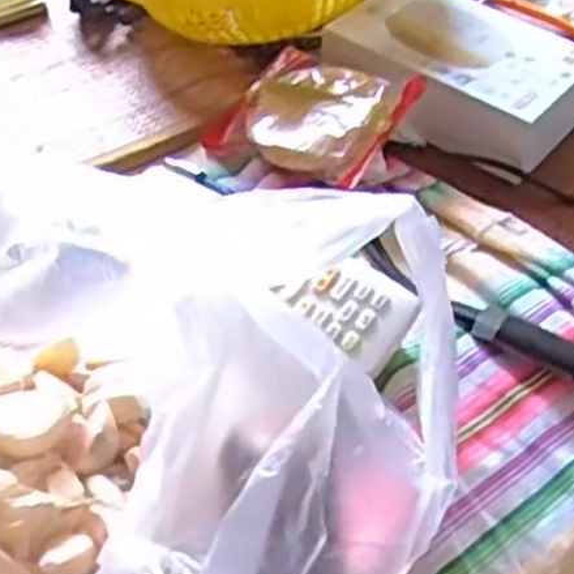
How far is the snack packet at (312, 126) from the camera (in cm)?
51.7
